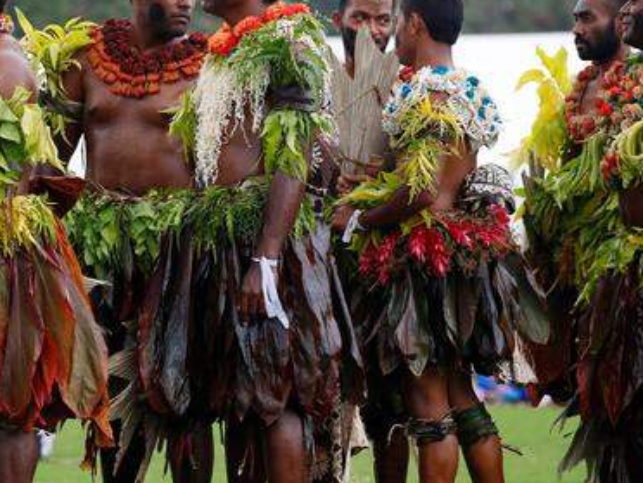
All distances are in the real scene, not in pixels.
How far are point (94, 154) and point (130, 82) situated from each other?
0.37 m

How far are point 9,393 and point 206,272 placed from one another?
1551mm

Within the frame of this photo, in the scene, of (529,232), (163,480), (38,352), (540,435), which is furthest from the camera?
(540,435)

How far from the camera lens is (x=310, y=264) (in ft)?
50.3

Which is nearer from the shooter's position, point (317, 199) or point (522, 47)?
point (317, 199)

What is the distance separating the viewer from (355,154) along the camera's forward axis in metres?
17.2

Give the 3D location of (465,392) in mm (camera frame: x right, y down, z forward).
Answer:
(570, 594, 16243)

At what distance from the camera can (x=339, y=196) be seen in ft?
57.2

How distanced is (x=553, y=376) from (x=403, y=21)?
212cm

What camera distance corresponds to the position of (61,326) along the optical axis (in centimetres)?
1439

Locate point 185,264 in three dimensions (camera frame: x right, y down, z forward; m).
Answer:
(-0.51, 0.08, 15.51)

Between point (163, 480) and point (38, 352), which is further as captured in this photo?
point (163, 480)

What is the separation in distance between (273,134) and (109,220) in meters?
1.38

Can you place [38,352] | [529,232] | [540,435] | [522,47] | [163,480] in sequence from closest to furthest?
[38,352], [529,232], [163,480], [540,435], [522,47]

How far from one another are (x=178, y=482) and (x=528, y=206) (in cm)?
241

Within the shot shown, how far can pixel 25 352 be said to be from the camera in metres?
14.2

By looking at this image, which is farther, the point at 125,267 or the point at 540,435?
the point at 540,435

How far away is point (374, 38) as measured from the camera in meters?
19.1

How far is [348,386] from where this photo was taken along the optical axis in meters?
16.1

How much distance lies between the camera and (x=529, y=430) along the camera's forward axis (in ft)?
105

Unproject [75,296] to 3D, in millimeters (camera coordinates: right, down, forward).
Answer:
(-874, 196, 14567)

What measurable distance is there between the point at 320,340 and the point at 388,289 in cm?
104

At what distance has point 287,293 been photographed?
15218 mm
